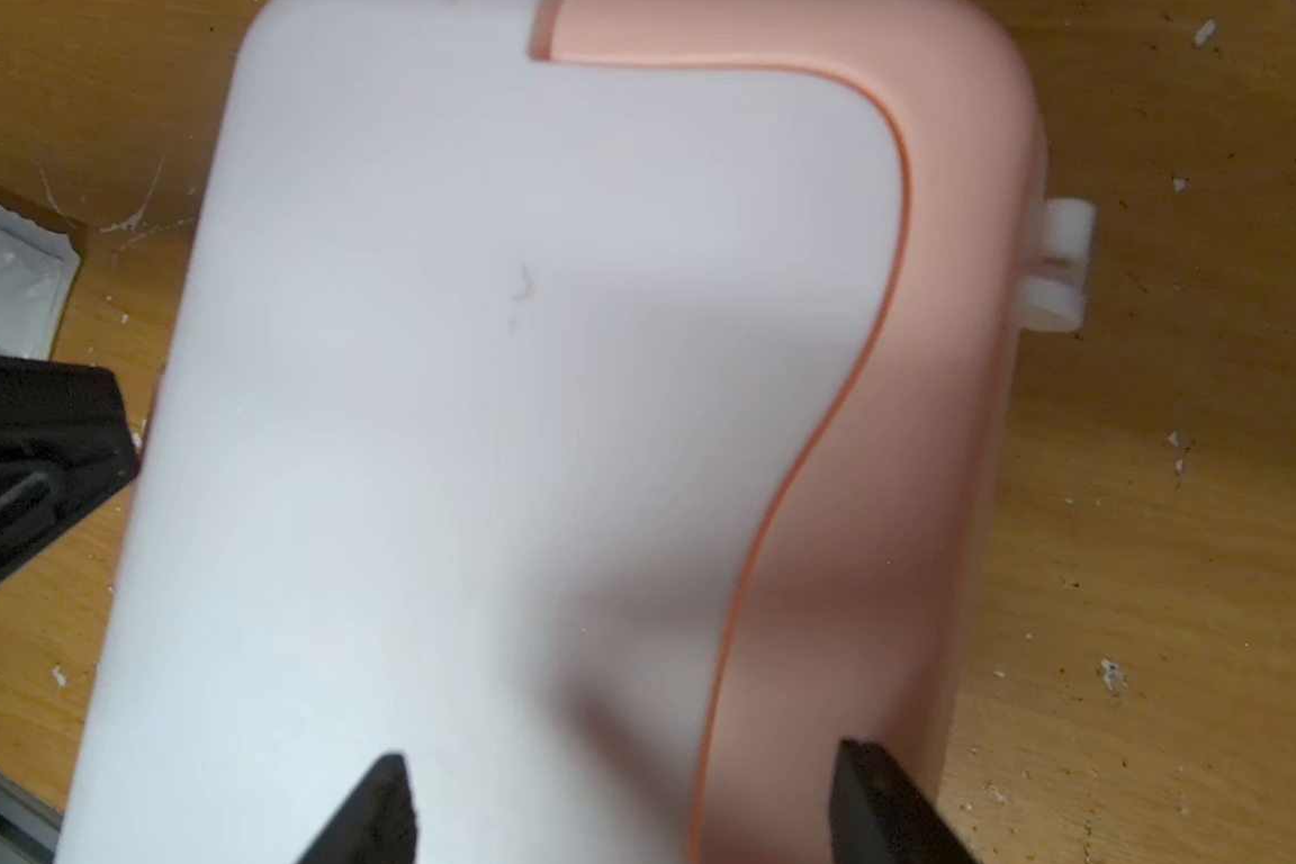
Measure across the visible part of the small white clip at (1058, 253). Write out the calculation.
Real size ≈ 1.9 cm
Opposite edges: (1048, 332), (1066, 199)
Size in pixels = √((1066 - 1048)² + (332 - 199)²) = 134 px
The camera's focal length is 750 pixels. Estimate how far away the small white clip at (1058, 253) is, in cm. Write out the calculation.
Distance from the camera = focal length × real size / size in pixels = 750 × 1.9 / 134 = 10.6 cm
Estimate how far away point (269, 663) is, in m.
0.131
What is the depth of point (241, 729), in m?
0.132
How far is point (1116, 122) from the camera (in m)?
0.237
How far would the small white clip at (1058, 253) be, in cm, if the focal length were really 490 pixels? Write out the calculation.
Distance from the camera = focal length × real size / size in pixels = 490 × 1.9 / 134 = 6.9 cm
